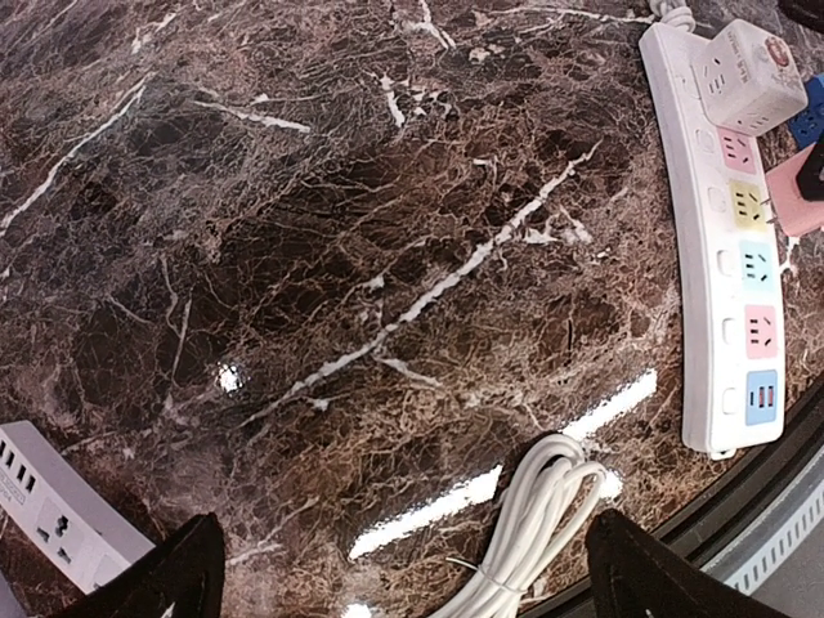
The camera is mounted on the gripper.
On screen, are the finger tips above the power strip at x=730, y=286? Nope.
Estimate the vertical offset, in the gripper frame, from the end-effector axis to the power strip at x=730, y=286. Up 1.2 cm.
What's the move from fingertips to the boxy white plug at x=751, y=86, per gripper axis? Right 20.5 cm, up 13.5 cm, forward 15.8 cm.
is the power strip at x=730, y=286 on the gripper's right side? Yep.
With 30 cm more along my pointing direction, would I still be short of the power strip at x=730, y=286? Nope.
